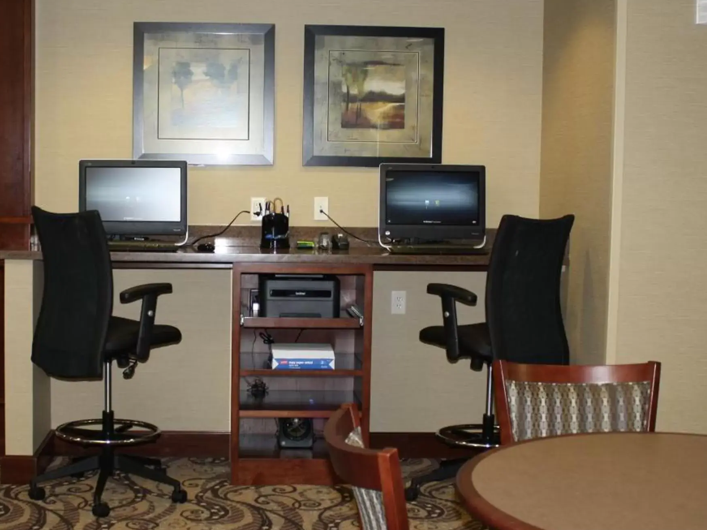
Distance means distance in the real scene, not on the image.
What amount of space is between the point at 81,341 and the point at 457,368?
195 cm

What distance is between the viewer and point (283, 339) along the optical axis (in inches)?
199

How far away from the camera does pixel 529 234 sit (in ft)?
14.2

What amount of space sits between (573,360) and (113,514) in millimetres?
2116

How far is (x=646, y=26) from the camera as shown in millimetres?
4299

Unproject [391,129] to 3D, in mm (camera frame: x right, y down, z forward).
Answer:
(184, -660, 5144)

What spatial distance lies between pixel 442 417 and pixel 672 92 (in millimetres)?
1924

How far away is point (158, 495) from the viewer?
4417mm

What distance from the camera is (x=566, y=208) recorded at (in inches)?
191

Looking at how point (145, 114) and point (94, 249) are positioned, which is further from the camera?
point (145, 114)

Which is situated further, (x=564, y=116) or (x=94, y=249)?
(x=564, y=116)

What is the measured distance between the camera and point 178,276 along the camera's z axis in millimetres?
5055

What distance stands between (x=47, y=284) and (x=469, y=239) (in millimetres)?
1964

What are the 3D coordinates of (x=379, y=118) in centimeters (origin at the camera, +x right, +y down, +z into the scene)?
(12, -72, 514)

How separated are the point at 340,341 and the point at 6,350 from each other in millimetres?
1565

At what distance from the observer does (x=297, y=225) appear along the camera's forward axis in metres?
5.13

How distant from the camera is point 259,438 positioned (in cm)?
494

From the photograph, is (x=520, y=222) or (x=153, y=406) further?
(x=153, y=406)

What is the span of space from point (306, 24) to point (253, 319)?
1.51m

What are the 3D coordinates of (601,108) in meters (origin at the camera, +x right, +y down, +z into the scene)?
(1.03, -0.65, 4.44)

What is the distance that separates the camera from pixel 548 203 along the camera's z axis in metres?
5.11
